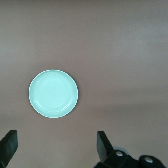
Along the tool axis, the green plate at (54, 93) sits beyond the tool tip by 40.3 cm.
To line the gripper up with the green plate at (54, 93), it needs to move 4.1 cm to the left.
